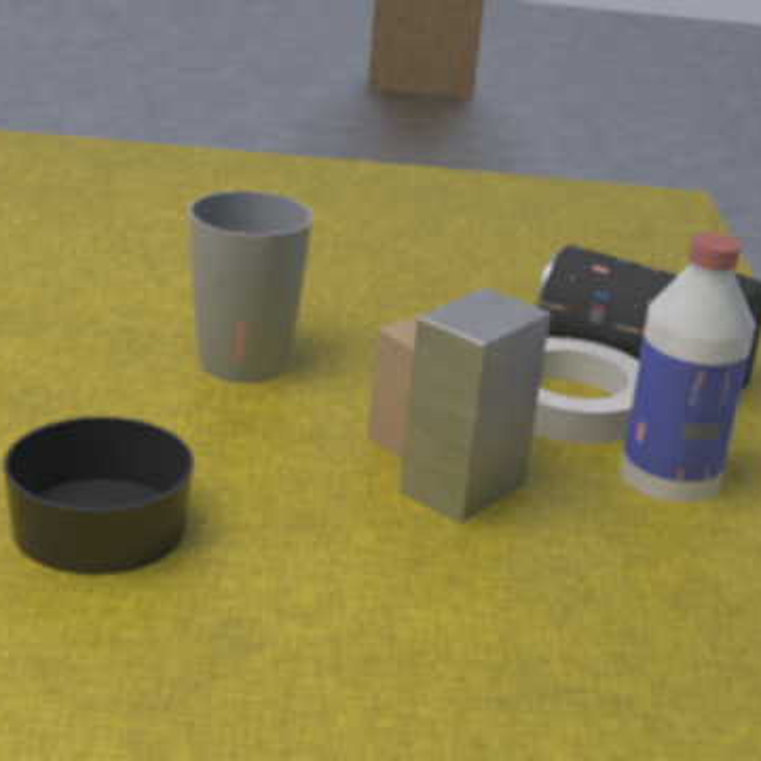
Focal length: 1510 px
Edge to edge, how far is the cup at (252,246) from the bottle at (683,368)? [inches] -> Approx. 9.3 inches
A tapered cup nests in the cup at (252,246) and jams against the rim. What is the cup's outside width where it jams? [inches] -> Approx. 3.1 inches
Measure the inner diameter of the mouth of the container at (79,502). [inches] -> Approx. 3.9 inches
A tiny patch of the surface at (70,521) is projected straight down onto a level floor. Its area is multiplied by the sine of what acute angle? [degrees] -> Approx. 4°
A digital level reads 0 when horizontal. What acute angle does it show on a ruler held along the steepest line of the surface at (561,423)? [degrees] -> Approx. 90°
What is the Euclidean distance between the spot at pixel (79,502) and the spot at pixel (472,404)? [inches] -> Approx. 9.3 inches
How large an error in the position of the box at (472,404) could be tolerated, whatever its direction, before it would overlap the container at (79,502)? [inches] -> Approx. 5.1 inches
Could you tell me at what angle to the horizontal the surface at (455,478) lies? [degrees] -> Approx. 89°
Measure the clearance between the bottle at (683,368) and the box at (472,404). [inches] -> Approx. 2.7 inches
